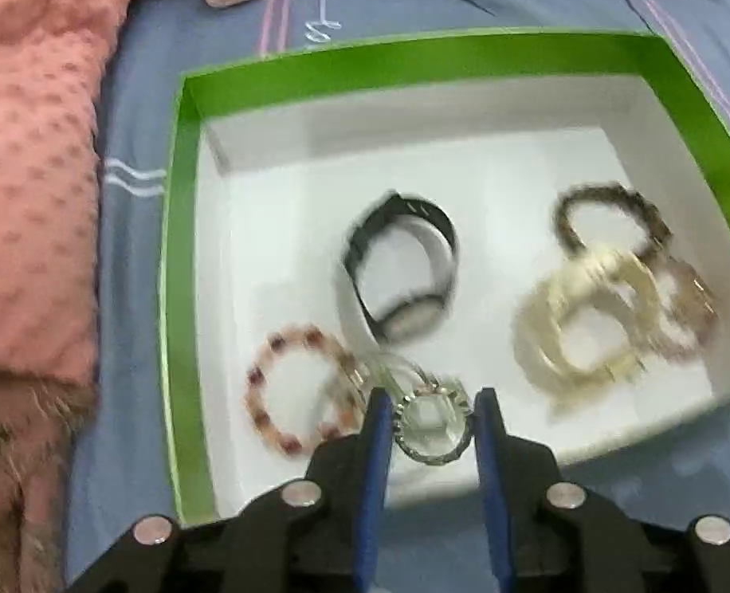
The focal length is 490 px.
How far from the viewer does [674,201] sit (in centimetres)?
25.1

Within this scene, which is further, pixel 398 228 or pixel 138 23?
pixel 138 23

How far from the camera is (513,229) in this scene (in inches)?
10.13

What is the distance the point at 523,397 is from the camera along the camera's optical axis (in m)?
0.223

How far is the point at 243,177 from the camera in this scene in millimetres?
280

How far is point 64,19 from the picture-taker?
0.265 metres

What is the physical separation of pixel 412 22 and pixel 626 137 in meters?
0.181

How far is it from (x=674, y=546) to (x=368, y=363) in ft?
0.584

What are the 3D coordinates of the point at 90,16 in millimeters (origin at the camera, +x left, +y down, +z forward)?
(213, -202, 280)

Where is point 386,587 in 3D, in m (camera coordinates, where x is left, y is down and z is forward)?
(-0.006, 0.131, 0.194)

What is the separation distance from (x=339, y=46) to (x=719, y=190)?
0.216 meters

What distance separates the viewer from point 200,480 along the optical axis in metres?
0.168

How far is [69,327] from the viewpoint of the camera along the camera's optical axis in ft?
0.711

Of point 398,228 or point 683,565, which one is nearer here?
point 683,565

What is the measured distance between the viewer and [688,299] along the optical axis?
23.1cm

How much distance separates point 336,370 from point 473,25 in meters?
0.278

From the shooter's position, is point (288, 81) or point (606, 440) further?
point (288, 81)
